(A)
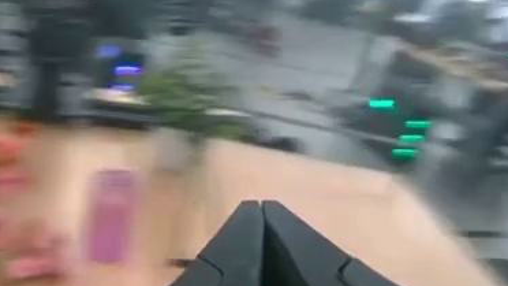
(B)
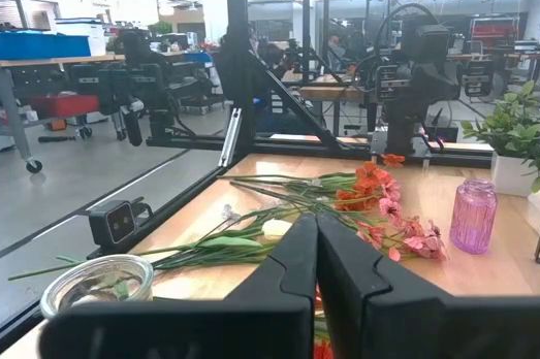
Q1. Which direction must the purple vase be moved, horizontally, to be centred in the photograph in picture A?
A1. right

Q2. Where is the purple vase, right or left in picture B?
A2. right

